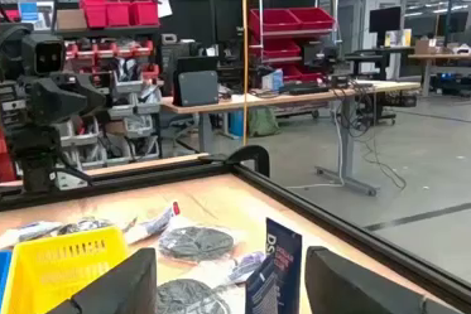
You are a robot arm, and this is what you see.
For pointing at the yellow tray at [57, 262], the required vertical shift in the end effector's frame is down.
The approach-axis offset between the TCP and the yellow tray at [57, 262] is 29.2 cm.
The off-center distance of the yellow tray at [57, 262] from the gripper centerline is 15.5 cm to the left.
